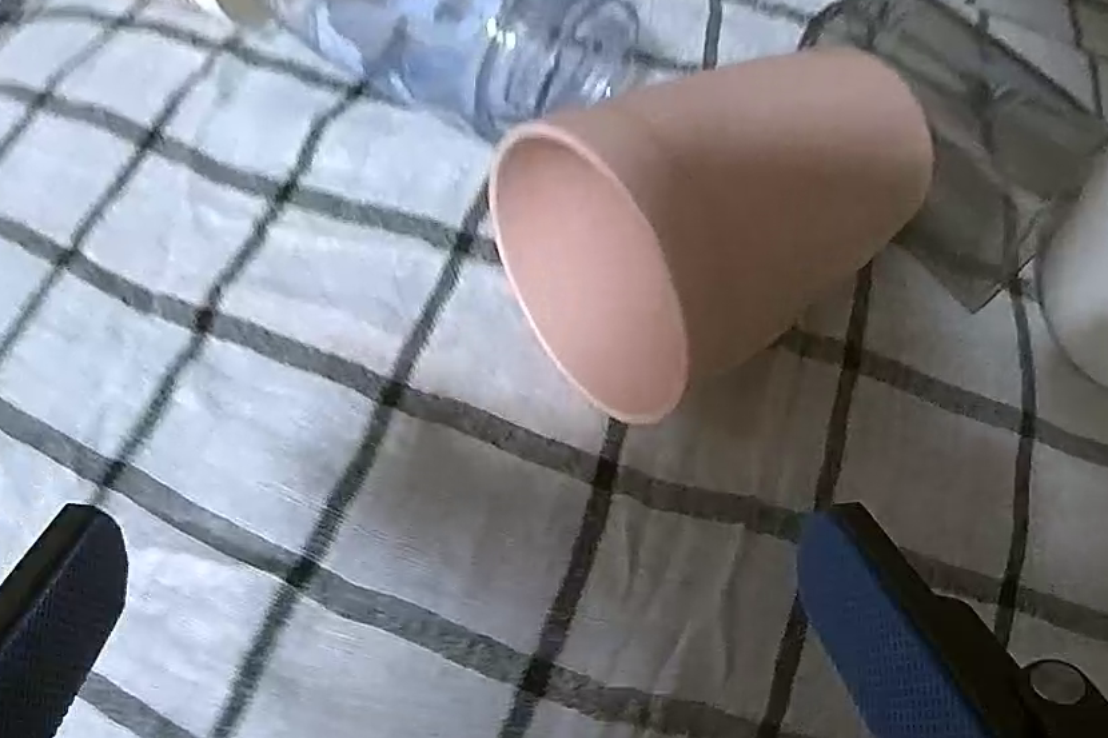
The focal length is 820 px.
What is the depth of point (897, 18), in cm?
21.2
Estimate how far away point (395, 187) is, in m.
0.250
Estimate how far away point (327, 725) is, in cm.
16.0
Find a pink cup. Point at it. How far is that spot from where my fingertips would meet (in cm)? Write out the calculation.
Where the fingertips would meet: at (459, 490), depth ~ 13.1 cm
Pink cup: at (674, 223), depth ~ 15.3 cm
Forward = object depth - fingertip depth = 15.3 - 13.1 = 2.2 cm
Right of the fingertips ~ 4.1 cm
Down from the fingertips ~ -4.5 cm
Total distance = sqrt(forward**2 + right**2 + down**2) = sqrt(2.2**2 + 4.1**2 + (-4.5)**2) = 6.5 cm
